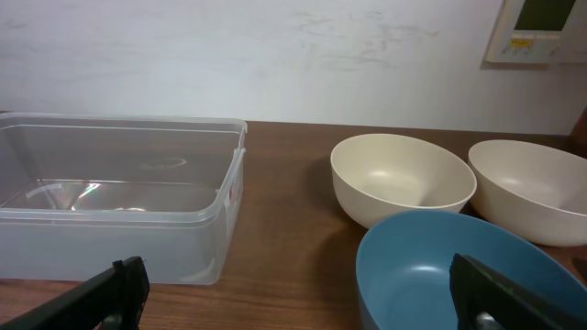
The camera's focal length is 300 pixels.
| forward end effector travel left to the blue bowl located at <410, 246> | 15.7 cm |
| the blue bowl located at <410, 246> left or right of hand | right |
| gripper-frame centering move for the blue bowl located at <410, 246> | 11.5 cm right and 12.1 cm down |
